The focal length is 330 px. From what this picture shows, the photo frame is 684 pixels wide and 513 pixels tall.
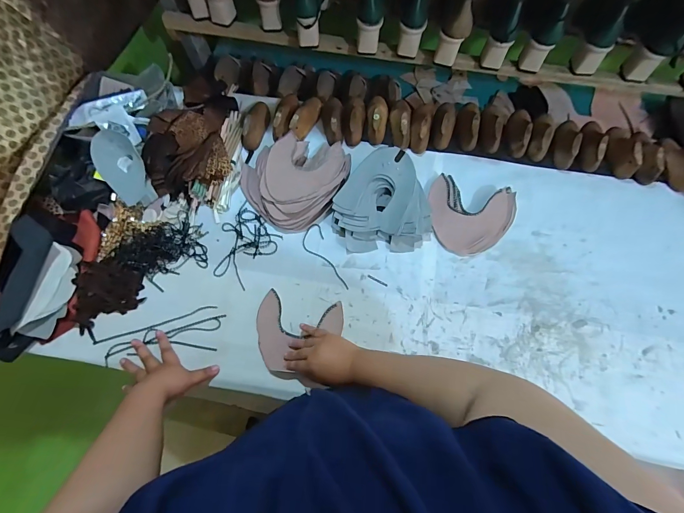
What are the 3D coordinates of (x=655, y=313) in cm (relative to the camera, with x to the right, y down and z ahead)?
(61.8, 11.2, 64.4)

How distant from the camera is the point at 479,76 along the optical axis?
3.428 feet

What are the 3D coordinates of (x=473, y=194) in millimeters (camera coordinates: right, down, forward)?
(292, -139, 730)

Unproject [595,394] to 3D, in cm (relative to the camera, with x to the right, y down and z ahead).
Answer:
(46.6, 25.2, 60.0)

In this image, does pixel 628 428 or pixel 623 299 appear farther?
pixel 623 299

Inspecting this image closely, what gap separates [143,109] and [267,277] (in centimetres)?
49.0

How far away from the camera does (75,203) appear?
684 mm

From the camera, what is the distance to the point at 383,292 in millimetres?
668

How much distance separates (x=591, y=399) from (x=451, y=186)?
0.488 meters

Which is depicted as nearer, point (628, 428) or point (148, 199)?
point (628, 428)

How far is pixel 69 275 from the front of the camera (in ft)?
2.180

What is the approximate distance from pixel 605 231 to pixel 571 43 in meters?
0.418

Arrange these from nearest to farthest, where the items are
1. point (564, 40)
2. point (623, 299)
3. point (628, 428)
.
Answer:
point (628, 428), point (623, 299), point (564, 40)

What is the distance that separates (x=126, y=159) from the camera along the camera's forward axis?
0.720 meters

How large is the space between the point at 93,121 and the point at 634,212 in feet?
4.050

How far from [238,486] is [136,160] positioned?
2.364 feet

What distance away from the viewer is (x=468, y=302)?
65.8 centimetres

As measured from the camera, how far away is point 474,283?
67.3 cm

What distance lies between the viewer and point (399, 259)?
69.1cm

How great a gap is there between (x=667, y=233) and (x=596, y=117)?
0.451 metres

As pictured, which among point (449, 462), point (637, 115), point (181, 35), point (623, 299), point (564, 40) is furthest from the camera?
point (637, 115)

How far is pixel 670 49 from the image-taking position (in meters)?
0.638

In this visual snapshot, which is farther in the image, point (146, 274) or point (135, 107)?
point (135, 107)
